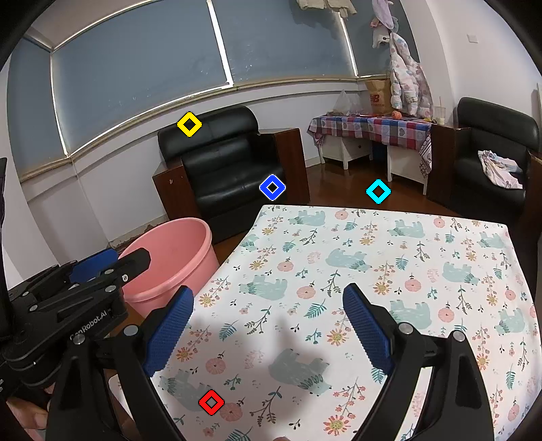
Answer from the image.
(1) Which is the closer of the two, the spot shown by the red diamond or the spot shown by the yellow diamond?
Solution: spot shown by the red diamond
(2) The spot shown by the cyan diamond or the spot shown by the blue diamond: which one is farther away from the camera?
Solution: spot shown by the cyan diamond
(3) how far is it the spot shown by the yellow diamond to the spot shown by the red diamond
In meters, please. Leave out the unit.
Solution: 1.70
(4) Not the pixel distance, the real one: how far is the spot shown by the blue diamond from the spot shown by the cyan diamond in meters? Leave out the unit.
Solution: 0.85
